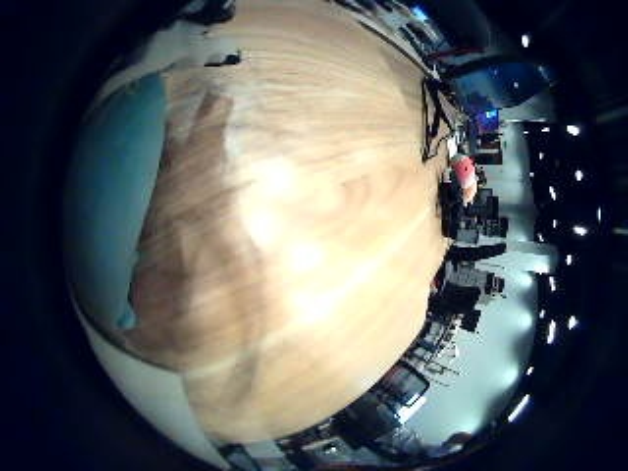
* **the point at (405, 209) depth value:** 6 inches
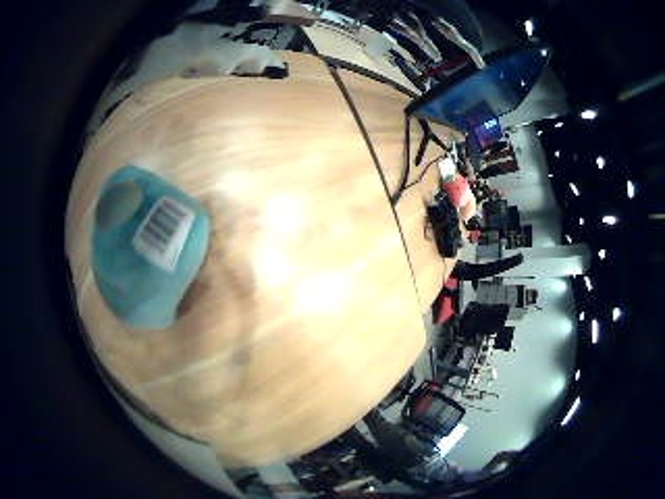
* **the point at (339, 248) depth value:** 8 inches
